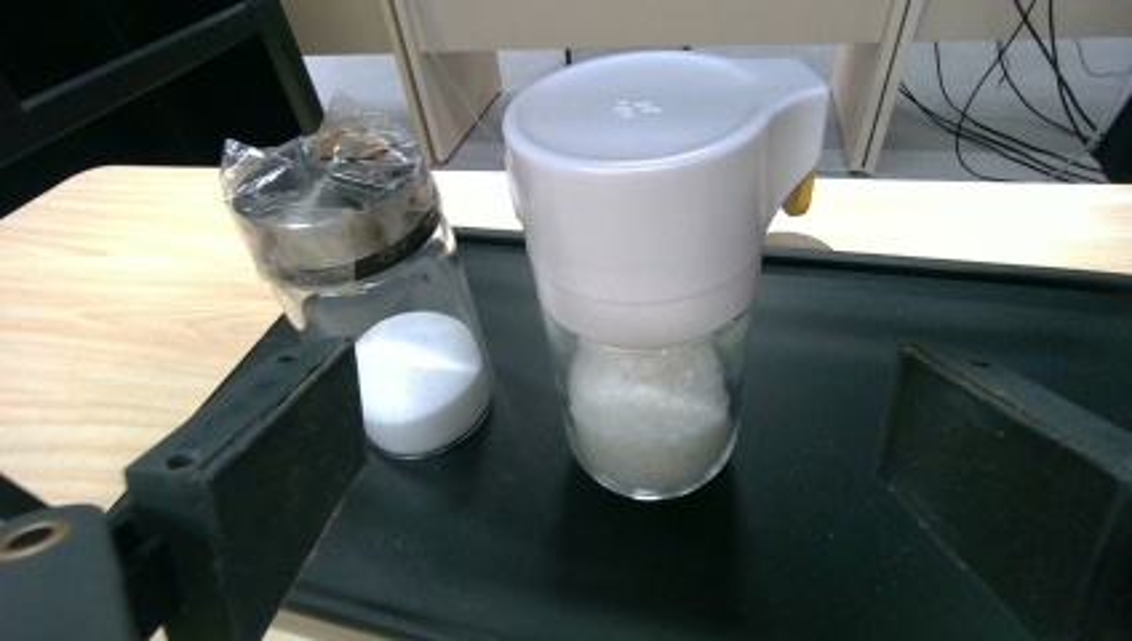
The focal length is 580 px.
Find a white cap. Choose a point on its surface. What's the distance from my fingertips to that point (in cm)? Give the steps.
Where the fingertips would meet: pixel (611, 354), depth ≈ 11.2 cm
White cap: pixel (666, 140), depth ≈ 11.3 cm
Forward = object depth - fingertip depth = 11.3 - 11.2 = 0.1 cm
Right of the fingertips ≈ 1.1 cm
Down from the fingertips ≈ -4.2 cm
Distance = √(forward² + right² + down²) = √(0.1² + 1.1² + (-4.2)²) = 4.3 cm
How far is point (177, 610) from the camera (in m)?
0.060
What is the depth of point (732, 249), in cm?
12.5
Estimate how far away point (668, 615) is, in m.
0.173
